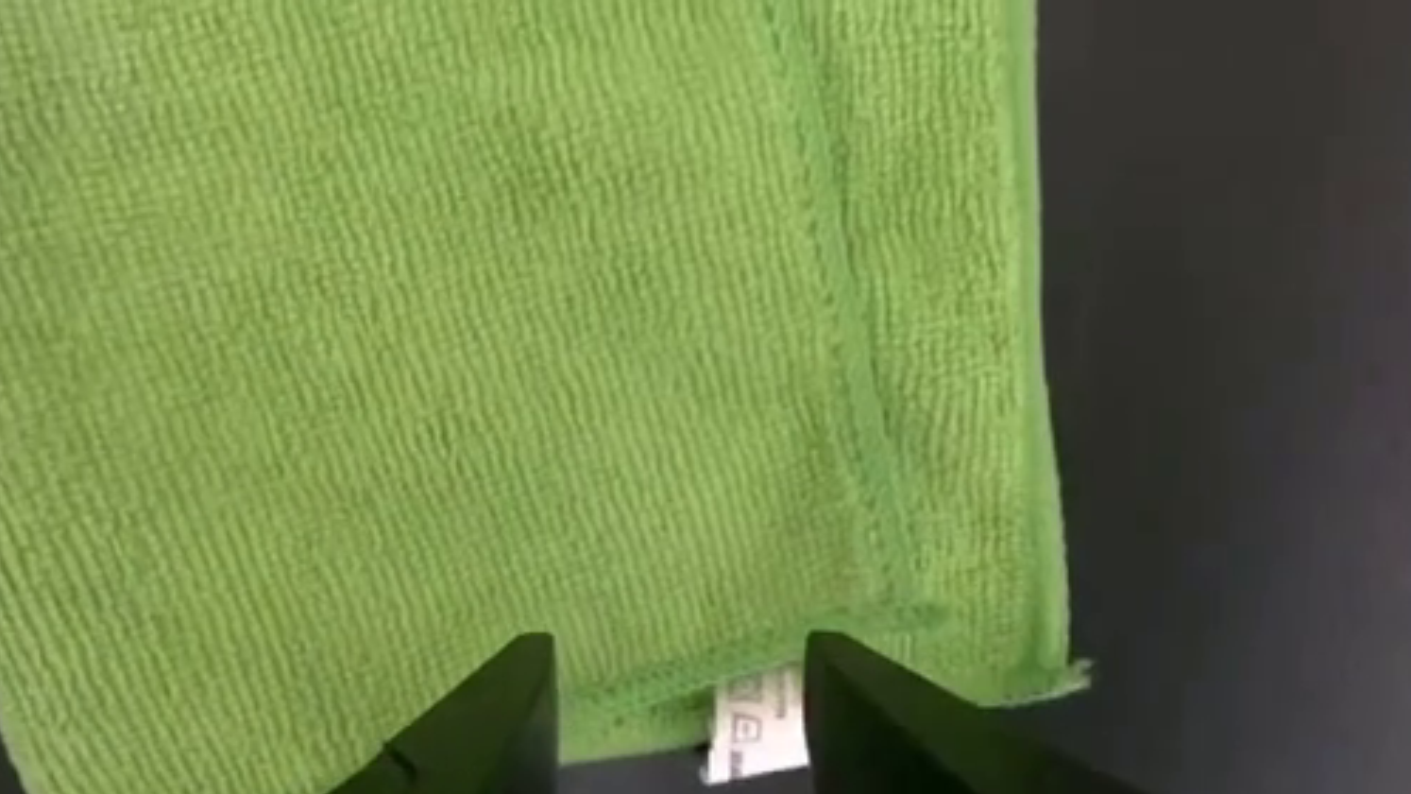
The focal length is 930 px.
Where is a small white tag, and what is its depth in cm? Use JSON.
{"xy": [749, 741], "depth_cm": 14.6}
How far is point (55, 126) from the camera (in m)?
0.114
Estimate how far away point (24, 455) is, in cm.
12.0
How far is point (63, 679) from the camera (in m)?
0.126
